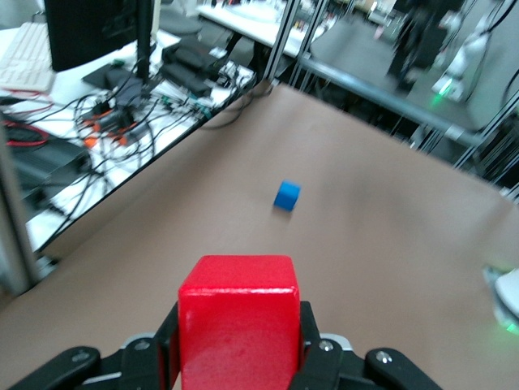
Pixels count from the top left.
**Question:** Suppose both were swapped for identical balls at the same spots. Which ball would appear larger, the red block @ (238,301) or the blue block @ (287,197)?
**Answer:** the red block

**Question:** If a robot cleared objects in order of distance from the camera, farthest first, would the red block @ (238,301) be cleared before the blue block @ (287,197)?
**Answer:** no

